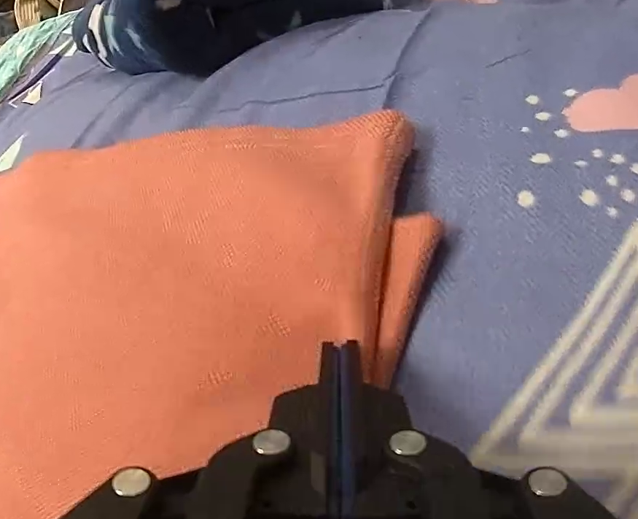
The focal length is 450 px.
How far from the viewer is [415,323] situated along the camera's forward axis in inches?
4.93

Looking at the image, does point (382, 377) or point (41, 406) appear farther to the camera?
point (41, 406)

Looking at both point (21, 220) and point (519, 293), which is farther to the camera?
point (21, 220)

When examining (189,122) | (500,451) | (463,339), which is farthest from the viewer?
(189,122)

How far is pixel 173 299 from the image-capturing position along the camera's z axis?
6.36 inches

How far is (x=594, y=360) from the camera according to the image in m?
0.097

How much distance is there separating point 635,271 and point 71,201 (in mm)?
268

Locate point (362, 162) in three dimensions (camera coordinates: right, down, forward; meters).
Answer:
(0.016, -0.035, 0.161)

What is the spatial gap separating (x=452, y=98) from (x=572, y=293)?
4.07 inches

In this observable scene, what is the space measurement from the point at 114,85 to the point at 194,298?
31.2 cm

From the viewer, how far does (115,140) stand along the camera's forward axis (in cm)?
26.5

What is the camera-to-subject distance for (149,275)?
17.4cm

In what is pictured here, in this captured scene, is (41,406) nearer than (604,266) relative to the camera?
No

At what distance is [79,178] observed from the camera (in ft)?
0.794

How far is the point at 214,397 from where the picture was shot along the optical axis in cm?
12.9

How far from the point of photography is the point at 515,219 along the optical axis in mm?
130

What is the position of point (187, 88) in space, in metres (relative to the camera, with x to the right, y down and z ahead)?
(-0.089, -0.112, 0.273)

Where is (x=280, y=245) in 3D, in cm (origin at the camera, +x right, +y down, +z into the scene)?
(-1.3, -0.5, 15.6)

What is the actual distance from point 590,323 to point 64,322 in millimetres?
203

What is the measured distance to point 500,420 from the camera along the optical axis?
0.101m

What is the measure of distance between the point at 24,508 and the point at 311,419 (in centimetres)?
13.7

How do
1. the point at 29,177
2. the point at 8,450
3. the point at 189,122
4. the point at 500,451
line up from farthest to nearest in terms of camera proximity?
the point at 29,177 > the point at 189,122 > the point at 8,450 > the point at 500,451

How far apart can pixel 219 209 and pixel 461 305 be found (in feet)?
0.347
